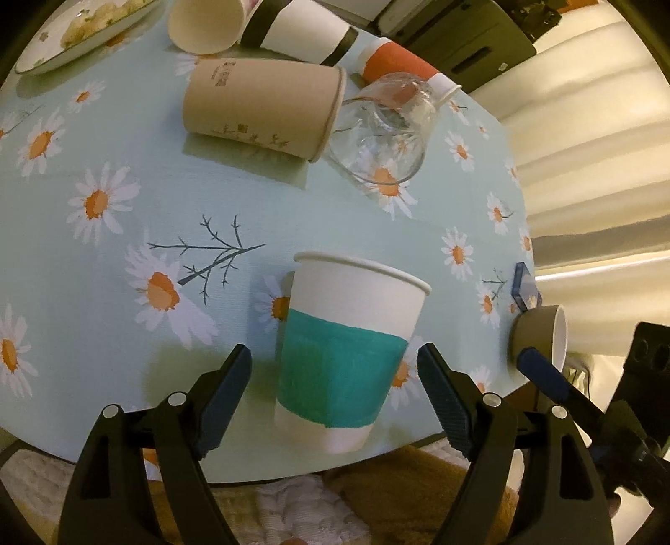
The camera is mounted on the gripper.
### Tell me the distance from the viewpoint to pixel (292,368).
approximately 0.11 metres

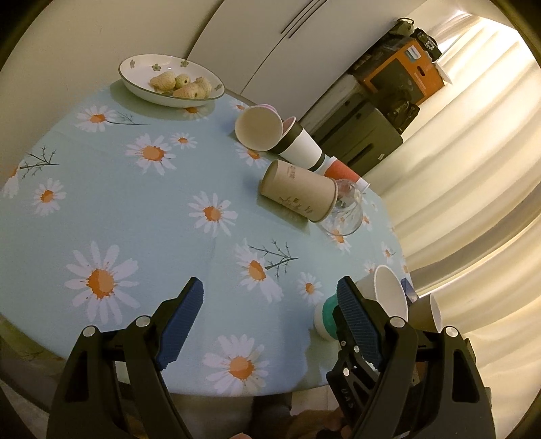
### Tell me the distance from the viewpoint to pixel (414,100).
approximately 0.99 metres

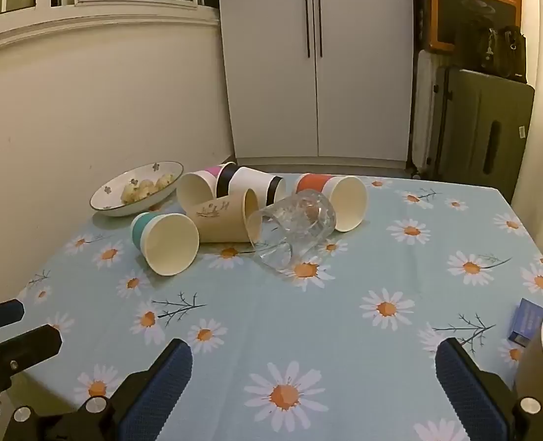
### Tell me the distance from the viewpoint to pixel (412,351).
approximately 0.23 metres

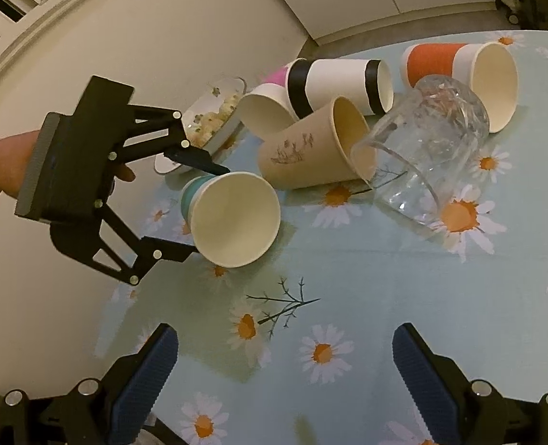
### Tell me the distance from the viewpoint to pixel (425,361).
approximately 0.08 metres

